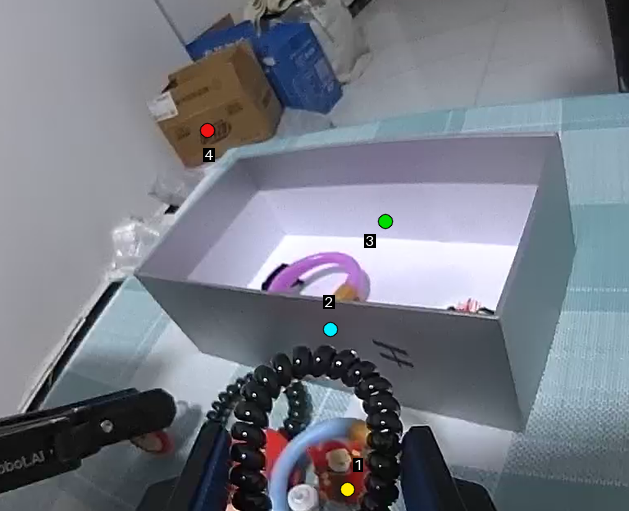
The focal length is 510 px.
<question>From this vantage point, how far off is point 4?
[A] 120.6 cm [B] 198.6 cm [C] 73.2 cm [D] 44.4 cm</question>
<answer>A</answer>
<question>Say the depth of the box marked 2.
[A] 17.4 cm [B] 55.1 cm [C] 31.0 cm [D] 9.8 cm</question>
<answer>A</answer>
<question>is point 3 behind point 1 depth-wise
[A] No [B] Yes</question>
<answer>B</answer>
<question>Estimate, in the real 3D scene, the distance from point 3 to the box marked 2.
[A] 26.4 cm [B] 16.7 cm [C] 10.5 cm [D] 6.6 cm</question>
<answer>C</answer>
